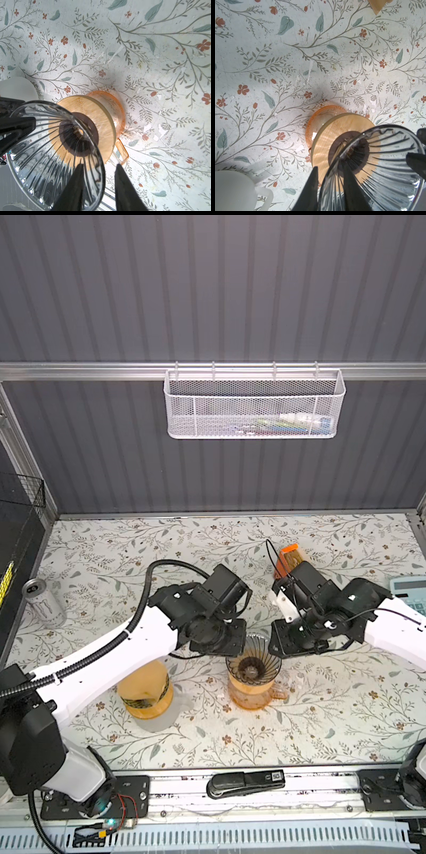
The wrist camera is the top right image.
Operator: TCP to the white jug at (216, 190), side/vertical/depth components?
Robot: Measured from the fingertips in the gripper frame, the white jug at (216, 190) lies 15.6 centimetres to the left, 8.3 centimetres down and 3.8 centimetres forward.
